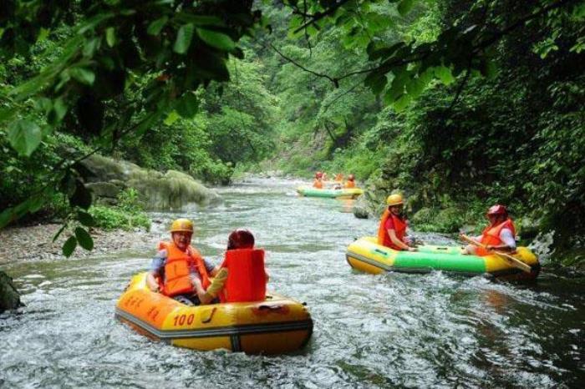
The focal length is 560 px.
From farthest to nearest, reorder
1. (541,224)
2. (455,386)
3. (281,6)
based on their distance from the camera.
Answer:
(541,224) → (455,386) → (281,6)

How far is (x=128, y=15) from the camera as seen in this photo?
64.6 inches

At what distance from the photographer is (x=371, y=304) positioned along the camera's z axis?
284 inches

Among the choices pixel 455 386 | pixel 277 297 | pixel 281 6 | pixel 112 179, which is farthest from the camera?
pixel 112 179

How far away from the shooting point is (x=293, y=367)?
16.5ft

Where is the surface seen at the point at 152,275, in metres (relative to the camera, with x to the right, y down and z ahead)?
(-1.57, 0.91, 6.32)

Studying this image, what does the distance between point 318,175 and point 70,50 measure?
24.7m

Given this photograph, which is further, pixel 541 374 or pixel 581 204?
pixel 581 204

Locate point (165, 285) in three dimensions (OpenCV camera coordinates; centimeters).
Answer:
(-139, 100, 620)

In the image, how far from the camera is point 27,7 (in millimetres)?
1864

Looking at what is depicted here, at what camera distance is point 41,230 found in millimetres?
10875

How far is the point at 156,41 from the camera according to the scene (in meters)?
1.71

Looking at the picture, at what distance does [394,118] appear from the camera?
2056cm

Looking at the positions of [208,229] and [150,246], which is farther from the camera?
[208,229]

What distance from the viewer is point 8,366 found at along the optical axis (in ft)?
16.3

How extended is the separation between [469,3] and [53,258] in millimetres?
11730

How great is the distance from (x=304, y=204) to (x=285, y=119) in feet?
68.1

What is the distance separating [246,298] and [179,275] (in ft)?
3.72

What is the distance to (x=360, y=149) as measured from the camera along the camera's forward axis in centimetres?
3169

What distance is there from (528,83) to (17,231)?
425 inches

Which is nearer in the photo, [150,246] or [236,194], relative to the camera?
[150,246]

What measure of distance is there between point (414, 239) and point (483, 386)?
17.2 ft

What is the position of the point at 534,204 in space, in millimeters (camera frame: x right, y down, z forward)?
(4175, 166, 9711)
